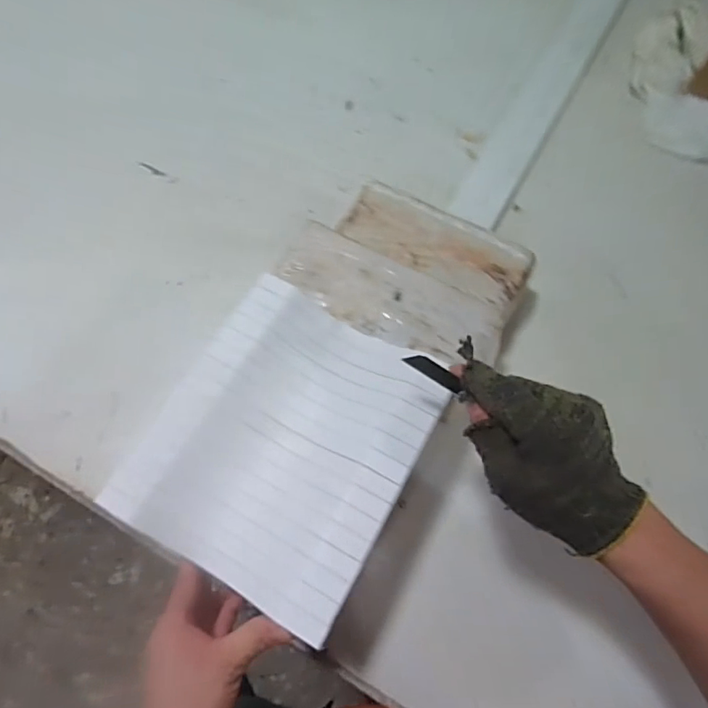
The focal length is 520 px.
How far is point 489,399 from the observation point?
33.7cm

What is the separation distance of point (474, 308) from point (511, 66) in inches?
19.50

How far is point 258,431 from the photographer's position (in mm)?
420

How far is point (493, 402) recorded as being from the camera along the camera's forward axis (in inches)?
13.20

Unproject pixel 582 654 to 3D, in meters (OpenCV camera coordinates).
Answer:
(0.204, 0.269, 0.465)

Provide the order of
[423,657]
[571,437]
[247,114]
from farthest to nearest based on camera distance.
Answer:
1. [247,114]
2. [423,657]
3. [571,437]

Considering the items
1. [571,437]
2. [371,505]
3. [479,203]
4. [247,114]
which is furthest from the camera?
[247,114]

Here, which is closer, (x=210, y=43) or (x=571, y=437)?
(x=571, y=437)

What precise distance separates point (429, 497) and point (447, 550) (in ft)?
0.17

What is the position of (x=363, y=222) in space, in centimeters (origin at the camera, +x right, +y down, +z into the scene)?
(1.1, -14.6, 57.5)

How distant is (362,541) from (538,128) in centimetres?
59.4

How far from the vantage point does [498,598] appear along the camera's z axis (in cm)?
49.4

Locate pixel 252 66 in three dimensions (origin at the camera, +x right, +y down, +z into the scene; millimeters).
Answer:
(-151, -428, 773)

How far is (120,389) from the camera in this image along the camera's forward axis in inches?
22.46

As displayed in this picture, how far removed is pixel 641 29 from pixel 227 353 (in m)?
0.83

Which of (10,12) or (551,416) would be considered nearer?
(551,416)

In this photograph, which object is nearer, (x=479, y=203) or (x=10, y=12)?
(x=479, y=203)

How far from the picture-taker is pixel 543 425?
0.32 m

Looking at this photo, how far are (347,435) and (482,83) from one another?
0.60 metres

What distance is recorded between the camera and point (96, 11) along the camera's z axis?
0.80 m

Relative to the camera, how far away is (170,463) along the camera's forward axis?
403mm

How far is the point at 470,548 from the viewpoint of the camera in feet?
1.68

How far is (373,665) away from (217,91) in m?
0.75
